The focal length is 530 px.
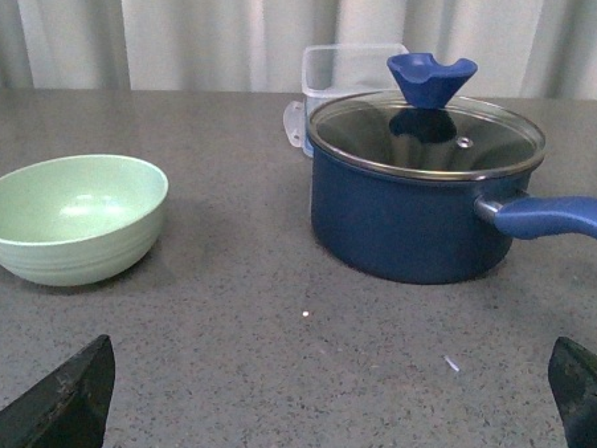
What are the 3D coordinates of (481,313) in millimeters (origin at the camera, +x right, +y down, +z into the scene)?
(122, 60, 356)

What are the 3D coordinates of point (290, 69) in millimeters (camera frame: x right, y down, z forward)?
(-12, -222, 764)

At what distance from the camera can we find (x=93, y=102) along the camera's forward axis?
742 millimetres

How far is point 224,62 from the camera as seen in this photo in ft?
2.563

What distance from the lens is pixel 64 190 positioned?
42.4 cm

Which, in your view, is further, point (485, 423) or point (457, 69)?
point (457, 69)

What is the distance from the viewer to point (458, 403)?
289 mm

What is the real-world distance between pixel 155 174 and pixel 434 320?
0.229 meters

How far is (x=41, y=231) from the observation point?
1.335 feet

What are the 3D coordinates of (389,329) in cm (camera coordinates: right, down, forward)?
(5.8, 6.8, 34.0)

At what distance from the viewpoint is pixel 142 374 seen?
0.300 m

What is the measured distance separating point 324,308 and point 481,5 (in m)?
0.550

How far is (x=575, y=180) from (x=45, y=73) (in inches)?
28.73

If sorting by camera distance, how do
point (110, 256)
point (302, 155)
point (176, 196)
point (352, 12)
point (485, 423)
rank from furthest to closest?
point (352, 12), point (302, 155), point (176, 196), point (110, 256), point (485, 423)

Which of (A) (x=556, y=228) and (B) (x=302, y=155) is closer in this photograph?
(A) (x=556, y=228)

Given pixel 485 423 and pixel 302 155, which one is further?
pixel 302 155

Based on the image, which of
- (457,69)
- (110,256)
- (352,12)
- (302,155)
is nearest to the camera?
(110,256)

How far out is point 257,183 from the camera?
1.713 feet

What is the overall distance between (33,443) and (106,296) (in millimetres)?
307

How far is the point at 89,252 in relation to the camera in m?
0.328

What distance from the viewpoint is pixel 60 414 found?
3.01 inches

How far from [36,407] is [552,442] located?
0.269m

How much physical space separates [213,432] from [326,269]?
0.162 m
